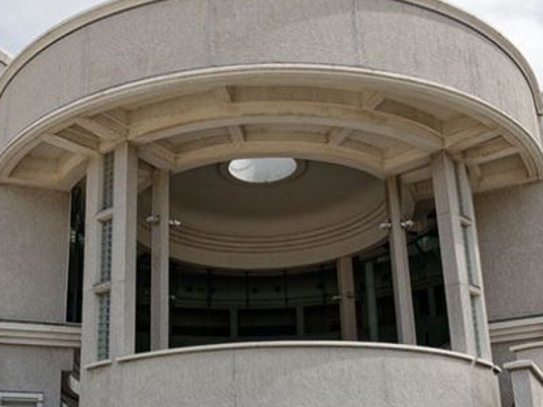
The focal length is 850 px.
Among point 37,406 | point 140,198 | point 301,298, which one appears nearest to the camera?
point 37,406

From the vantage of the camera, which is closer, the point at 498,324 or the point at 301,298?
the point at 498,324

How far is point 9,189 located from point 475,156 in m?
10.1

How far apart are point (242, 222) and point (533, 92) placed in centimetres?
958

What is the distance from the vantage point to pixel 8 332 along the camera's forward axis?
17.6 metres

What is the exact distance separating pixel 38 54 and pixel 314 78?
19.2 ft

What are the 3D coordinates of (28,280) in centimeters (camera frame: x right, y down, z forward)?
(-521, 165, 1815)

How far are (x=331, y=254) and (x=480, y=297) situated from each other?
7918 mm

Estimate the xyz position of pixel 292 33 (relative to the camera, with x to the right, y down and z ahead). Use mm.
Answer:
(366, -2972, 14994)

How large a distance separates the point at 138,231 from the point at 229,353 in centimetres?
911

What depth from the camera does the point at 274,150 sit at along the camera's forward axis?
1786 centimetres

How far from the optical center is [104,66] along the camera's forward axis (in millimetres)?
15649

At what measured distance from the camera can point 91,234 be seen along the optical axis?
54.7 ft

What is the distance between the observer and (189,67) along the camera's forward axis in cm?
1492

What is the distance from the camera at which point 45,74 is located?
16.6 metres

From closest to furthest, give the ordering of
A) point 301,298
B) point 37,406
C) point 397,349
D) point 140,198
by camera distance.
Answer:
point 397,349, point 37,406, point 140,198, point 301,298

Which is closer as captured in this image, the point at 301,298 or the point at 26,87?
the point at 26,87

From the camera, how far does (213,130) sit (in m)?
17.3

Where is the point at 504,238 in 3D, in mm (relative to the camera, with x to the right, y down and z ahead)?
(5412, 813, 19894)

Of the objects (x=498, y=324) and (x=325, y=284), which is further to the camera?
(x=325, y=284)

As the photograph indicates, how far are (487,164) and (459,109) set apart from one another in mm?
3838

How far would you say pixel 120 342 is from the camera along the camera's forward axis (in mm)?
15260

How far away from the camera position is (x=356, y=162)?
18.3 metres
